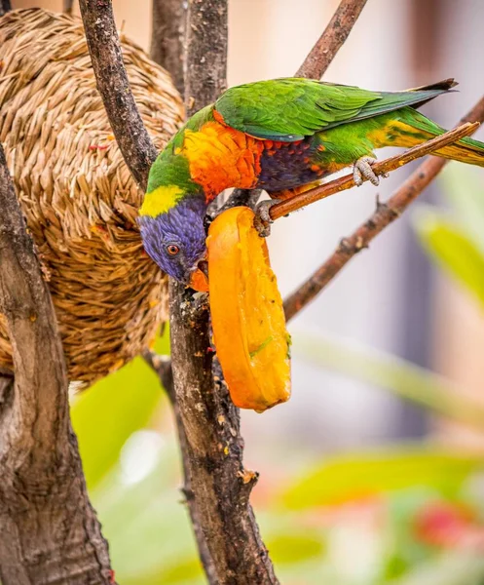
What distance is the point at (207, 34) from the camera at? A rough figure will do.
Answer:
about 85 centimetres
What's the distance from my viewpoint to the small twig at (377, 169)? A rough figure will do.
Answer:
about 78 centimetres
Say whether the orange papaya slice at (247, 312) is located less than 200 centimetres from the camera that shot this.
Answer:
yes
Calculate the distance from the small twig at (377, 169) to the orange papaya slice at (247, 312). A rough figure will do.
Answer:
about 13 centimetres
Using depth, how far is the point at (19, 78) from the point at (55, 357)? A rough figure will do.
Answer:
about 20 centimetres
